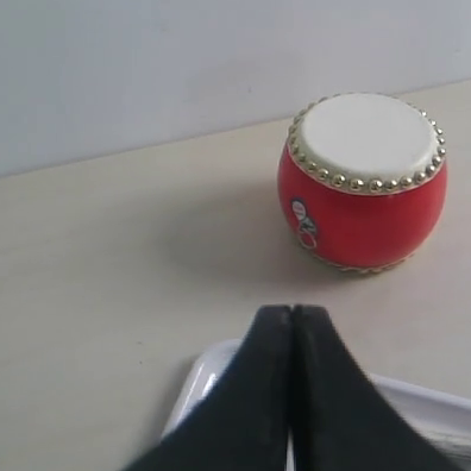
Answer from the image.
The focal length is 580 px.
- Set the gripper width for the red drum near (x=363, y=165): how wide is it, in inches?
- It measures about 5.1in.
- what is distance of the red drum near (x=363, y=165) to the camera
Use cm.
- Around 42.3cm.
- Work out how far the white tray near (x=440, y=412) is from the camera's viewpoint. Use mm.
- Depth: 396mm.
